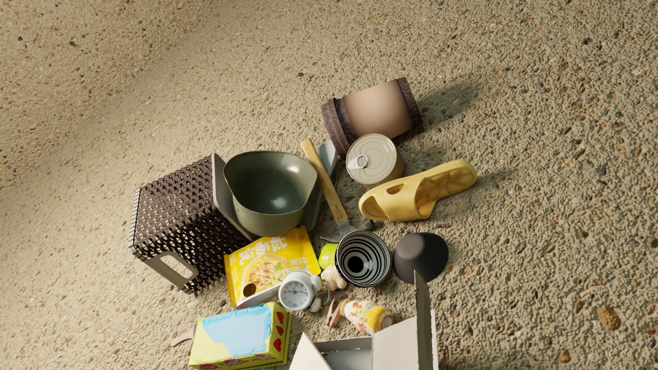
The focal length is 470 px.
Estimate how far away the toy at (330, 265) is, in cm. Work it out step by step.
Edge pixels: (325, 244), (336, 289)
Actual size across the view: about 10.5 cm
Size in pixels = sqrt((336 - 325)^2 + (289 - 244)^2) = 46 px
Distance = focal length * actual size / size in pixels = 470 * 10.5 / 46 = 107.3 cm
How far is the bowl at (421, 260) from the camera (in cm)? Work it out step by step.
Edge pixels: (393, 258), (448, 258)
Actual size across the view: about 11.4 cm
Size in pixels = 448 - 393 = 55 px
Distance = focal length * actual size / size in pixels = 470 * 11.4 / 55 = 97.4 cm
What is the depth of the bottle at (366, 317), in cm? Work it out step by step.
Edge pixels: (339, 306), (392, 324)
Actual size across the view: about 11.1 cm
Size in pixels = sqrt((392 - 339)^2 + (324 - 306)^2) = 56 px
Distance = focal length * actual size / size in pixels = 470 * 11.1 / 56 = 93.2 cm
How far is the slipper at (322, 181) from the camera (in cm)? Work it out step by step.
Edge pixels: (307, 138), (345, 219)
Actual size across the view: about 24.0 cm
Size in pixels = sqrt((345 - 307)^2 + (219 - 138)^2) = 89 px
Distance = focal length * actual size / size in pixels = 470 * 24.0 / 89 = 126.7 cm
